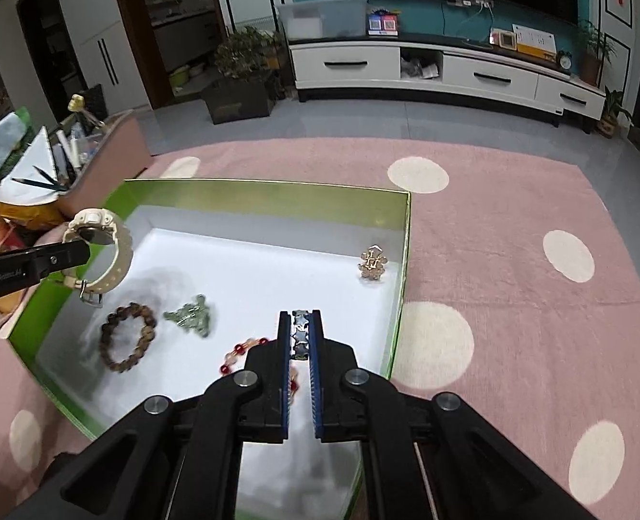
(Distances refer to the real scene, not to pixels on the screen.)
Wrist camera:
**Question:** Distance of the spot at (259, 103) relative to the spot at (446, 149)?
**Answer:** about 142 centimeters

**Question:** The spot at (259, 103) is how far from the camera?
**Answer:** about 146 centimeters

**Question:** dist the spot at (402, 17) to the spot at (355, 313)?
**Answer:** about 190 centimeters

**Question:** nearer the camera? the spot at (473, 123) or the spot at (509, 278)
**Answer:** the spot at (509, 278)

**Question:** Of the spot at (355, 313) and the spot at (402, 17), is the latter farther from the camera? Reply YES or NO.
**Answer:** YES

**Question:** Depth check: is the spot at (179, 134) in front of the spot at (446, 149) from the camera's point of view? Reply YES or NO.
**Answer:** NO

